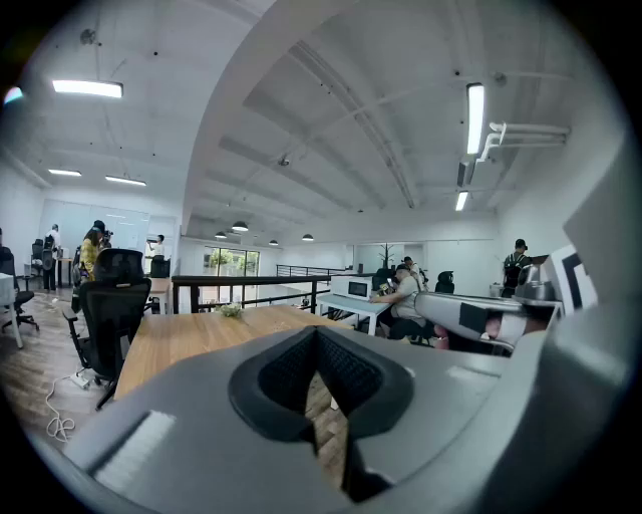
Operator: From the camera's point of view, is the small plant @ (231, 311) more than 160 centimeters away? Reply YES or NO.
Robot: NO
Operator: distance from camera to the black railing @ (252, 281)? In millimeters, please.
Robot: About 1376 millimeters.
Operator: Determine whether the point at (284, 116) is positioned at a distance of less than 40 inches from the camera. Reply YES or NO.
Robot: NO
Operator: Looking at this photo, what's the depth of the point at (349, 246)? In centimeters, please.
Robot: I'd say 659.1 centimeters.
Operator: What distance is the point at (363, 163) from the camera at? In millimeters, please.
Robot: Looks like 3346 millimeters.
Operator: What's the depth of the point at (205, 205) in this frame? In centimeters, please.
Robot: Estimated at 516.0 centimeters.
